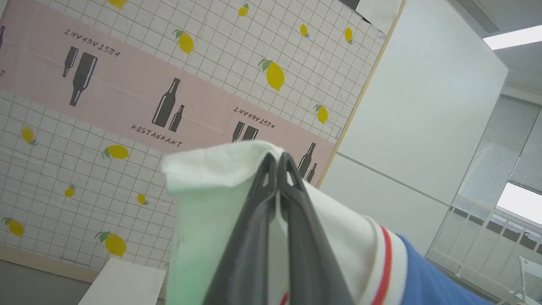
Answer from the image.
estimated 3D distance, pixel <91, 136> to pixel <471, 153>:
236.9 centimeters
range to pixel <420, 40>:
122.7 centimeters
straight-line distance pixel <420, 40> to pixel <234, 122>:
126.6 centimeters
camera range to pixel <441, 73>:
132.6 centimeters
sensor-to-pixel <91, 136> distance:
69.3 centimeters
larger camera distance pixel <471, 153> or pixel <263, 41>:
pixel <471, 153>
pixel <234, 122> camera distance:
81.3 centimeters
